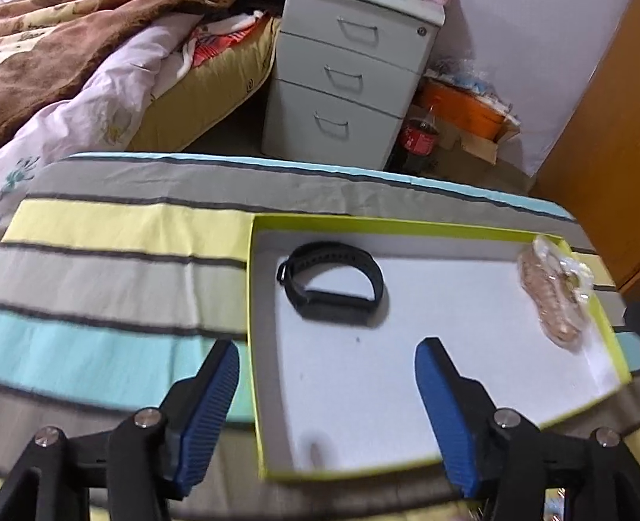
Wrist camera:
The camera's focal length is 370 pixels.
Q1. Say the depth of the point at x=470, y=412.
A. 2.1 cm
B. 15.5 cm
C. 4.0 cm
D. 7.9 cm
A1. D. 7.9 cm

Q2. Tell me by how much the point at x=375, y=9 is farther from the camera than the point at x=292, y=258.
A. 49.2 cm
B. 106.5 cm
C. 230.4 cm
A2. A. 49.2 cm

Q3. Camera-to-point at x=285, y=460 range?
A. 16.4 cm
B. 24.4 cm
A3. A. 16.4 cm

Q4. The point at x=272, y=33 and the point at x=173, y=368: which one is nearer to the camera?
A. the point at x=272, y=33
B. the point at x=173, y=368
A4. B. the point at x=173, y=368

